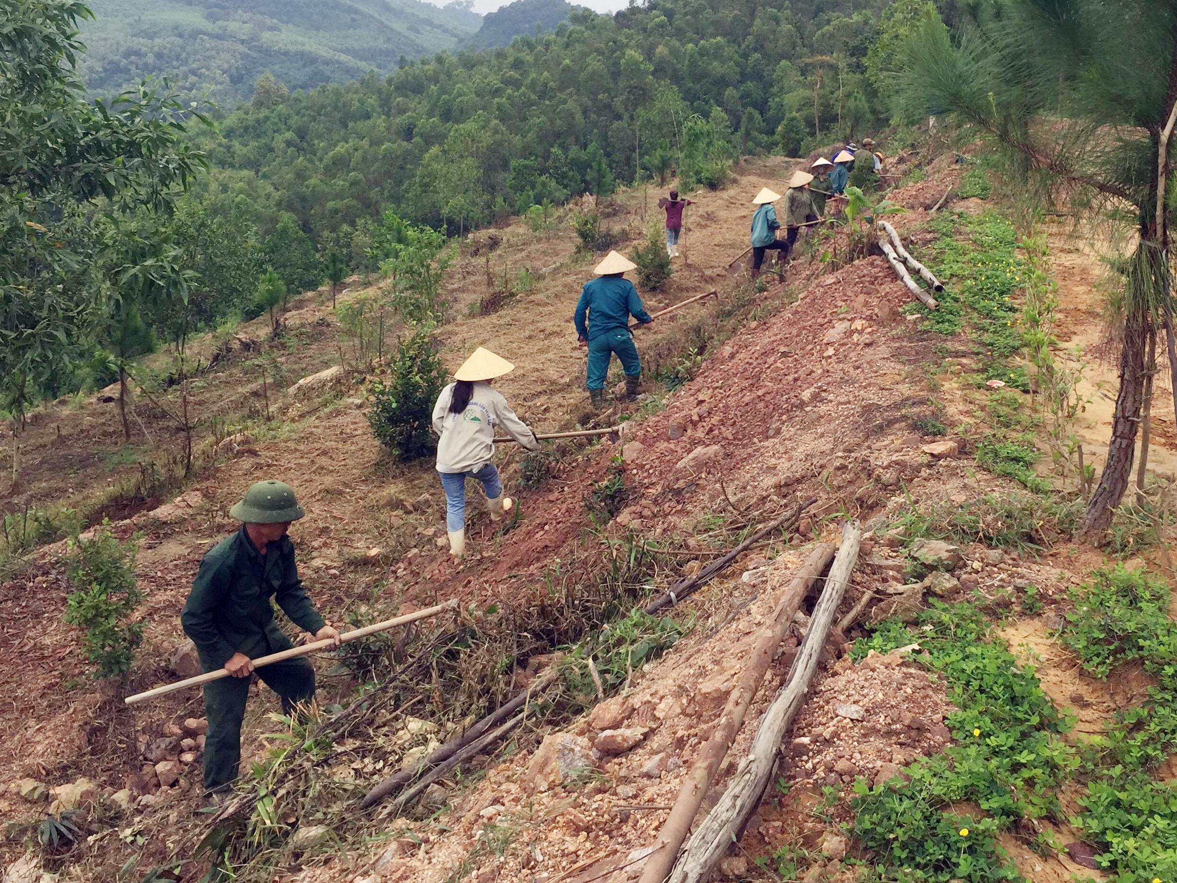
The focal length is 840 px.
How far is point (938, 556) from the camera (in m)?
3.605
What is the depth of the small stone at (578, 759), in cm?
293.0
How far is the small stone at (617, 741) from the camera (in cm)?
295.9
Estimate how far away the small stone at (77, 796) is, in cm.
389.3
